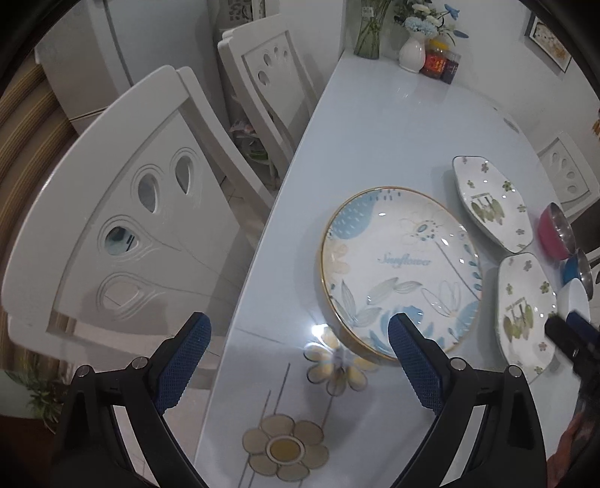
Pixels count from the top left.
Prompt: The spot at pixel [314, 225] — depth?
1: 0.505 metres
2: 0.269 metres
Response: 2

Prompt: Please compute the straight-line distance between the spot at pixel [300, 321] and the round blue-leaf plate at [401, 274].
1: 0.120 metres
2: 0.204 metres
Response: 1

Prompt: How far from the spot at pixel [422, 153] is the spot at pixel [403, 271]?
1: 0.242 metres
2: 0.115 metres
Response: 1

Prompt: Say which is nearer to the lens: the spot at pixel [422, 153] or the spot at pixel [347, 208].
1: the spot at pixel [347, 208]
2: the spot at pixel [422, 153]
Response: 1

Prompt: please estimate depth for the round blue-leaf plate at [401, 274]
1: 0.233 metres
2: 0.119 metres
3: 0.060 metres
Response: 1

Prompt: For this image, determine the depth of the spot at pixel [477, 220].
1: 0.238 metres
2: 0.159 metres
Response: 1

Prompt: Tell me the distance from the viewpoint to the spot at pixel [403, 271].
1: 0.054 metres
2: 0.113 metres
3: 0.234 metres
Response: 3

Prompt: distance from camera to the spot at pixel [300, 321]?
1: 0.101 metres
2: 0.489 metres
3: 0.223 metres
Response: 3

